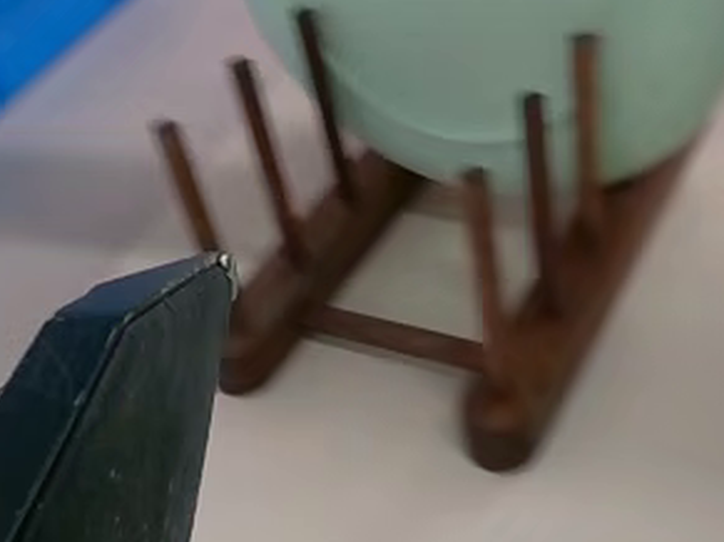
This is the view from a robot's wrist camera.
From the lens, the spot at pixel (237,331) is about 12.4 inches away.
Straight-line distance, the spot at pixel (409,411) to the spot at pixel (685,202): 5.3 inches.
From the viewpoint of this photo, the spot at pixel (643,83) is 11.7 inches away.
Out of the spot at pixel (409,411) and the spot at pixel (685,202), closest to the camera is the spot at pixel (409,411).
The scene depth at the spot at pixel (371,36) is 13.3 inches.
In this image, the depth of the spot at pixel (73,399) is roughly 2.8 inches.
The z-distance from the camera to the spot at pixel (128,498) is 3.0 inches.
